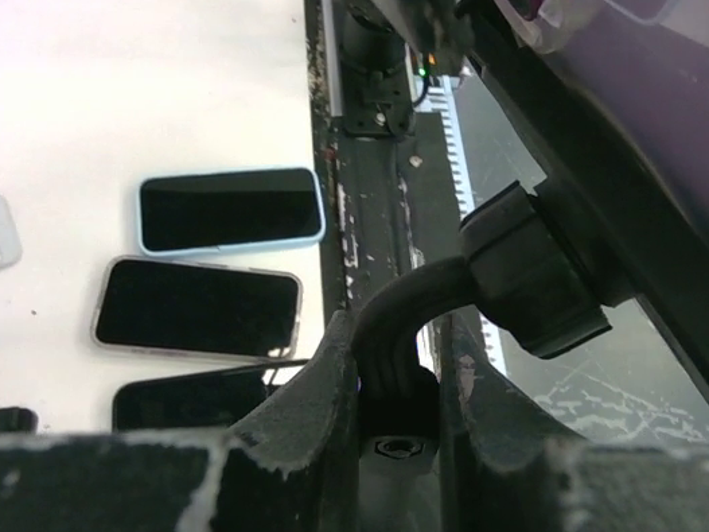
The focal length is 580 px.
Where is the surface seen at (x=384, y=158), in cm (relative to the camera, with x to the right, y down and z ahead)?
(2.9, -10.3, 55.4)

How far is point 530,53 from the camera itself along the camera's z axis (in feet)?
0.274

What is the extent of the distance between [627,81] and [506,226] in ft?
0.079

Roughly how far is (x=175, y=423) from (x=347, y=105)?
1.057ft

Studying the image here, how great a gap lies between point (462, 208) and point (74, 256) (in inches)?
12.97

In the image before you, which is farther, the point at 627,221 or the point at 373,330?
the point at 373,330

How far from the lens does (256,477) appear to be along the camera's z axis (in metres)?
0.048

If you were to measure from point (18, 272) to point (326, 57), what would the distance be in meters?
0.340

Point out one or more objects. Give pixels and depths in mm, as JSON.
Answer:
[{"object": "table", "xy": [34, 62], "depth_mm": 548}, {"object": "phone stand", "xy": [532, 286], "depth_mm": 78}]

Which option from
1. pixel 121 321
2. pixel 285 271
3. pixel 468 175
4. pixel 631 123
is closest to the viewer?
pixel 631 123

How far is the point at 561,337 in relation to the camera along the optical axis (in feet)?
0.260

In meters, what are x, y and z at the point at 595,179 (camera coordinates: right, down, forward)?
(0.032, -0.011, 0.073)

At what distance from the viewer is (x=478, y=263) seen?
8.1 cm

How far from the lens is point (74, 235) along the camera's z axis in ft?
1.595

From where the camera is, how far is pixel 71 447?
37 millimetres

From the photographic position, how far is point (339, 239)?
1.690 feet

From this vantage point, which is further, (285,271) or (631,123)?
(285,271)

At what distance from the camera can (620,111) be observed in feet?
0.230
